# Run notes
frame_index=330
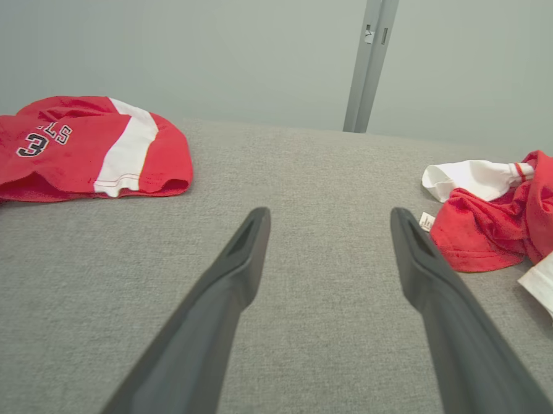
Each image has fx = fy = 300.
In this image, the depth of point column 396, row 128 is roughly 31in.
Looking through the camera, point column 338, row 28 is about 25in away.
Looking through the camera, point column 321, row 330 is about 8in away.
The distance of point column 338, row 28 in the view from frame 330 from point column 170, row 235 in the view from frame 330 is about 24in.
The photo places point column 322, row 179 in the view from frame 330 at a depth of 13in.
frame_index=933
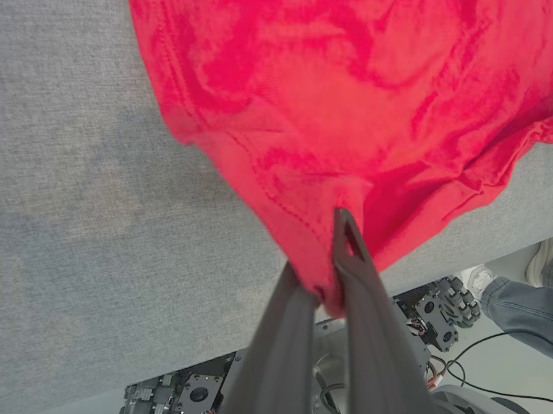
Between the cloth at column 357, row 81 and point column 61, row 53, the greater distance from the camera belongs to the cloth at column 357, row 81.
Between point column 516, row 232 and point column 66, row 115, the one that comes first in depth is point column 66, row 115.
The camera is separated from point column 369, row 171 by 8in.
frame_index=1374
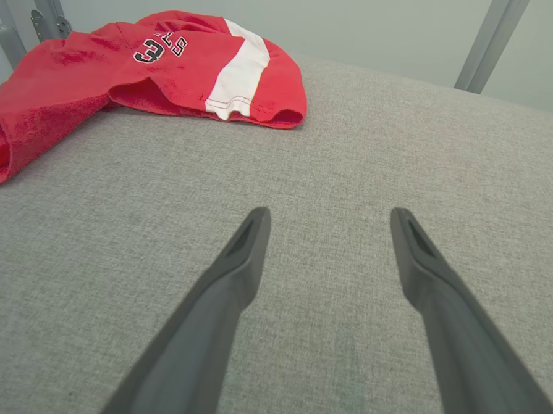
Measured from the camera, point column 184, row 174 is 8in away.
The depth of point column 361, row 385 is 5in.
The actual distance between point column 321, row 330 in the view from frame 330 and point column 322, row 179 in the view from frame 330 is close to 7in.
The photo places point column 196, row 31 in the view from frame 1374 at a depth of 13in.
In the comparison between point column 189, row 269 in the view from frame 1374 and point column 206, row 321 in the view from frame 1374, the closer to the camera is point column 206, row 321 in the view from frame 1374.
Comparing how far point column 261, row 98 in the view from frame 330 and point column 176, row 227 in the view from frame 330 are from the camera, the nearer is point column 176, row 227 in the view from frame 330.
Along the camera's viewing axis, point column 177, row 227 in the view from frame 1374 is 7in out.
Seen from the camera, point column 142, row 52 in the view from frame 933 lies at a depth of 6in.
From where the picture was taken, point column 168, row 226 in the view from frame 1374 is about 7in away.
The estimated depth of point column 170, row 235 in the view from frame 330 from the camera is 10in.
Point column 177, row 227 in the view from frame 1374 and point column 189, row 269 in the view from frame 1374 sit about 1in from each other.
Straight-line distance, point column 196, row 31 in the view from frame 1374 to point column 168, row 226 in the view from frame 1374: 10in.
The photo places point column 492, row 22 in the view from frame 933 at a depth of 8in.
